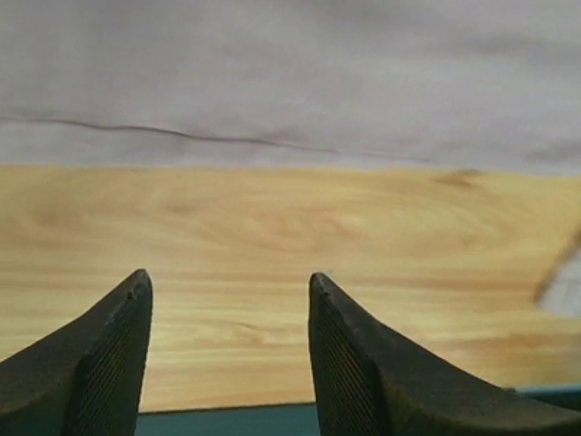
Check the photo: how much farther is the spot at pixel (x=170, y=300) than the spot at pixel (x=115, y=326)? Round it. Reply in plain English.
by 18 cm
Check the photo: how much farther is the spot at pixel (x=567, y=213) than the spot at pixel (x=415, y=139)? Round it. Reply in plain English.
by 7 cm
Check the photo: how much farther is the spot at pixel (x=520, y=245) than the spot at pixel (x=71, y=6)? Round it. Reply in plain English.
by 17 cm
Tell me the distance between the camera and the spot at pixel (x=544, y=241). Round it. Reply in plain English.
The camera is 34 cm from the spot at pixel (x=544, y=241).
